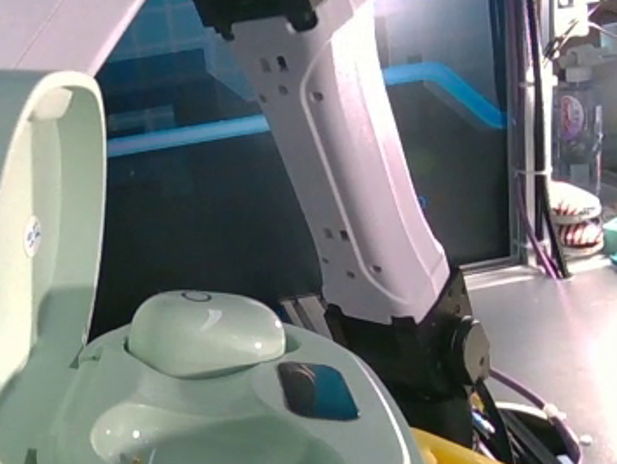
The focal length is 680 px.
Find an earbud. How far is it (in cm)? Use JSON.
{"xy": [189, 334], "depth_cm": 8.4}
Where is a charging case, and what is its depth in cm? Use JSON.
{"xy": [215, 461], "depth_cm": 7.1}
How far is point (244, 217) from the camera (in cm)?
74.6
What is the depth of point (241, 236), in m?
0.75
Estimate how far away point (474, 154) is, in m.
0.76
